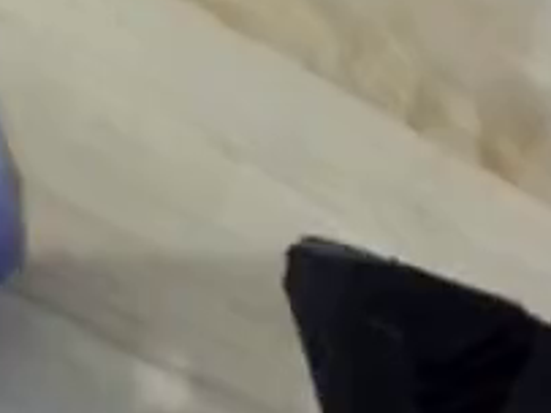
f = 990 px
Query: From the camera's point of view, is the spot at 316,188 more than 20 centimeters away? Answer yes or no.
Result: yes
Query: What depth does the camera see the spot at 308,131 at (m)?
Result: 0.422 meters
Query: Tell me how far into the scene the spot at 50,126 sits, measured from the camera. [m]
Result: 0.385 meters
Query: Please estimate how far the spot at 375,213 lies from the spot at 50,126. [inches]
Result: 5.5 inches
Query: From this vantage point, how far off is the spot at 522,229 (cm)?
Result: 45.2 centimeters
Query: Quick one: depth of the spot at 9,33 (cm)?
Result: 38.1 centimeters
